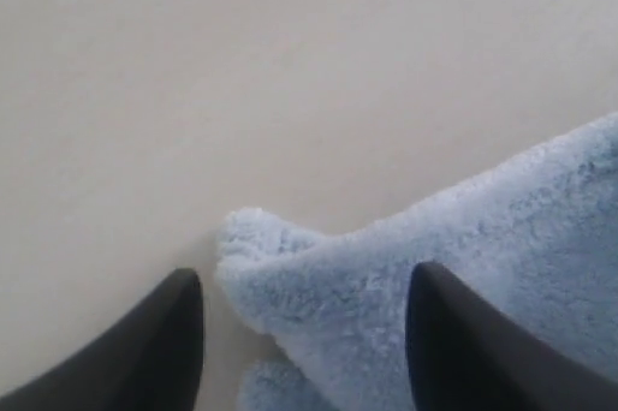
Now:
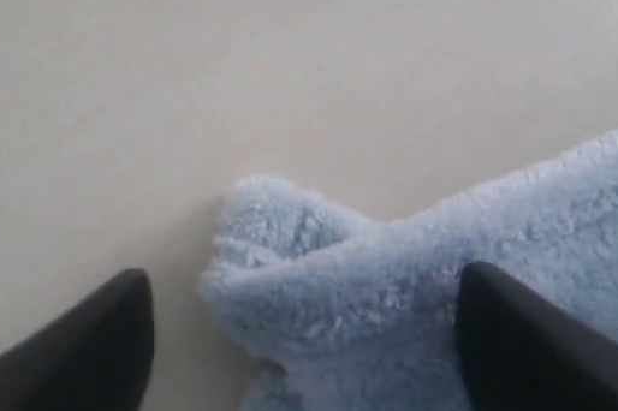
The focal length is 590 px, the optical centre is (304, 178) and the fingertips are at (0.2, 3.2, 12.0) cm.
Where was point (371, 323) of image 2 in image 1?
[352, 304]
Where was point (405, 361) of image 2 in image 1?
[375, 335]
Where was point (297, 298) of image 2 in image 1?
[293, 285]
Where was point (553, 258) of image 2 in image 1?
[497, 251]
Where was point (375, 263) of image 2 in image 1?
[358, 256]
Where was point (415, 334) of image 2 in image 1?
[388, 312]
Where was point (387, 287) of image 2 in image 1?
[368, 275]
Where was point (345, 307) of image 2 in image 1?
[330, 292]
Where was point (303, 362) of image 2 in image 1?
[297, 335]
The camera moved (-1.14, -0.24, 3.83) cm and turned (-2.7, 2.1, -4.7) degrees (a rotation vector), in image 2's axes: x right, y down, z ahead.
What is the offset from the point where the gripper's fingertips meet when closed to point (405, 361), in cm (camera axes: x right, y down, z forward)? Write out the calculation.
In image 1: (375, 335)
Lens distortion: small
Without the rotation = (375, 335) rotated by (2.7, -2.1, 4.7) degrees = (341, 309)
Parallax in x = 341 - 405 = -64 px
Pixels from centre = 341 - 304 = 37 px
Depth = (focal length · move right - pixels from centre · move ahead) / parallax = (590 · (-1.14) - 37 · 3.83) / (-64) = (-672.6 - 141.71) / (-64) = -814.31 / (-64) = 12.7 cm
Right of the camera = (x - centre x) · depth / focal length = (405 - 304) · 12.7 / 590 = 2.2 cm
Down from the camera = (y - centre y) · depth / focal length = (361 - 178) · 12.7 / 590 = 3.9 cm
From the fingertips = (right, down, depth) - fingertips = (2.2, 3.9, 12.7) - (0.2, 3.2, 12.0) = (2.0, 0.7, 0.7) cm
Between the fingers? yes
